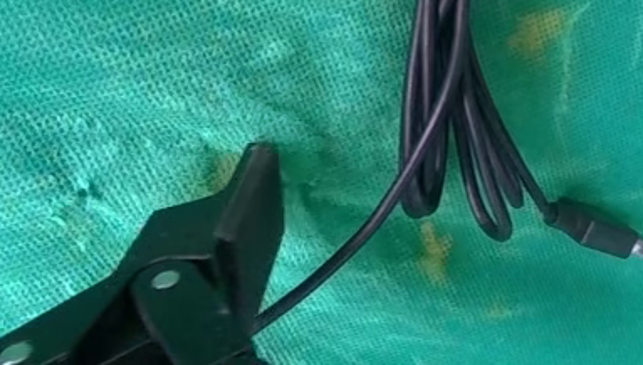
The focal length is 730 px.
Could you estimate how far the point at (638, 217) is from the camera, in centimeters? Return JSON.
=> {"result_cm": 19.6}
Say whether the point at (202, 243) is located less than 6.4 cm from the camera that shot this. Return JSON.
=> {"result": false}
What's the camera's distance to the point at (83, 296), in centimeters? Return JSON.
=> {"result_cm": 11.3}
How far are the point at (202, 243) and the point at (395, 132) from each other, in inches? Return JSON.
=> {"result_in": 2.5}
